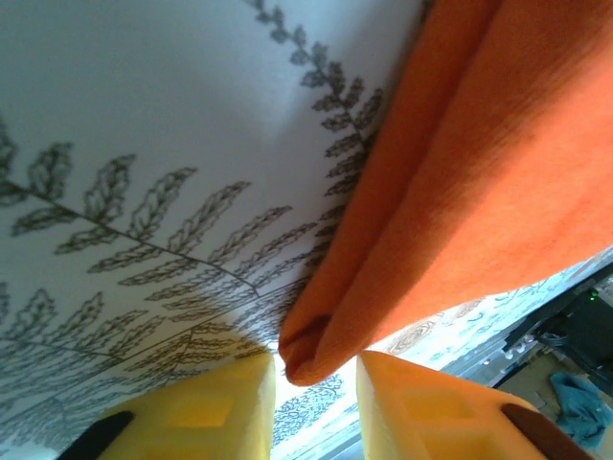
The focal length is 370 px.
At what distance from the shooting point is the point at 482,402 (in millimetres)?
65

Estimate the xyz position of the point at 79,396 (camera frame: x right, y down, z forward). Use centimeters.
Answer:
(-3.9, 2.8, 6.2)

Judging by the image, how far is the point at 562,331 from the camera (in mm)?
420

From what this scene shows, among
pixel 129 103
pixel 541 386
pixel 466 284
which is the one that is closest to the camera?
pixel 129 103

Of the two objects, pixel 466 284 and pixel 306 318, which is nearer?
pixel 306 318

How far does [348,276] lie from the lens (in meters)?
0.07

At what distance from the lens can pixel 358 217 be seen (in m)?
0.06

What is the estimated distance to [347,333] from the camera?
71 millimetres

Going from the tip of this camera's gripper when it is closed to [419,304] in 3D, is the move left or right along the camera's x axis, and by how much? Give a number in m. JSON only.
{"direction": "right", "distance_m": 0.027}

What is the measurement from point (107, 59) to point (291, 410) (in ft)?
0.45

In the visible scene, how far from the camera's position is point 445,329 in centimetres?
18.9

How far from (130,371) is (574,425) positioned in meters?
2.06

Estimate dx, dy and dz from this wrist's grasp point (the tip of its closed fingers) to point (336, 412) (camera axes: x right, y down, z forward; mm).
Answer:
(12, 58, 96)

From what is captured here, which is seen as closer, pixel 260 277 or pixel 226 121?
pixel 226 121

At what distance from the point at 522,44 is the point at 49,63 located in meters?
0.05

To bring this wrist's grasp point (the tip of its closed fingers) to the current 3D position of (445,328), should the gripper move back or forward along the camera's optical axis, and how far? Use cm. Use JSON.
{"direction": "forward", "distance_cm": 9.3}

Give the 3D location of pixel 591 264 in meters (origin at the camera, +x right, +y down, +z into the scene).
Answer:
(0.264, 0.031, 0.346)

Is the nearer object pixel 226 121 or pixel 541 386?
pixel 226 121

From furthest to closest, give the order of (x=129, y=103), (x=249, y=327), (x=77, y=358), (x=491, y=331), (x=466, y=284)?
(x=491, y=331) > (x=466, y=284) > (x=249, y=327) > (x=77, y=358) > (x=129, y=103)

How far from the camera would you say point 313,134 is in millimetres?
49

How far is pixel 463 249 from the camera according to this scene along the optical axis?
8.9cm

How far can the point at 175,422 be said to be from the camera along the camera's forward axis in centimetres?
6.5

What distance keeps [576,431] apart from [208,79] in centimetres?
208.7

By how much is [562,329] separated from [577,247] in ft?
1.15

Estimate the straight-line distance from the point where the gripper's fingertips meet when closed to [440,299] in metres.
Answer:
0.04

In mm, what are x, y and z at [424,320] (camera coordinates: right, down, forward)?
(47, 37, 152)
